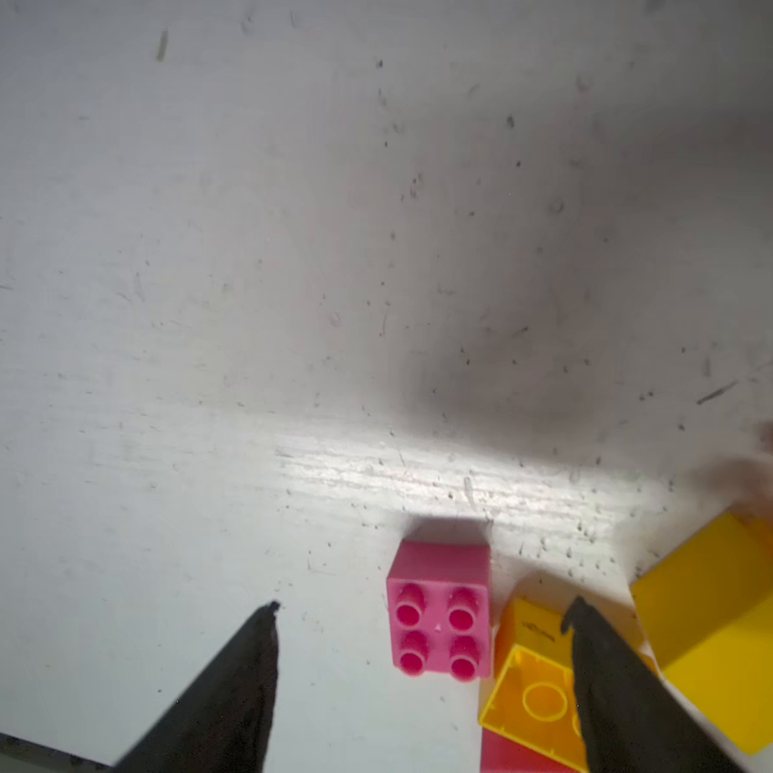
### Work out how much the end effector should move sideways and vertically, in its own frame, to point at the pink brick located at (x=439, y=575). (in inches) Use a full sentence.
To line the gripper up with the pink brick located at (x=439, y=575) in its own frame, it should move 0.2 inches right and 0.9 inches down.

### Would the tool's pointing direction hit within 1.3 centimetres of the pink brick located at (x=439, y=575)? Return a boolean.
false

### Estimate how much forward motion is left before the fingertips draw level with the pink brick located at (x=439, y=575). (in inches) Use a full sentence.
The approach depth from the fingertips to the pink brick located at (x=439, y=575) is about 1.3 inches.

